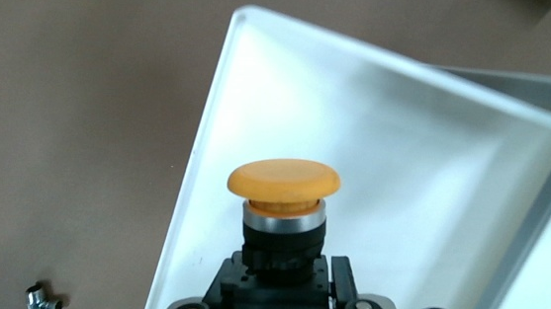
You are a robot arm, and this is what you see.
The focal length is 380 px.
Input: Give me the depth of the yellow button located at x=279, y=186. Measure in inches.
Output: 5.0
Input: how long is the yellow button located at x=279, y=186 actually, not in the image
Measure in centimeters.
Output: 3.7
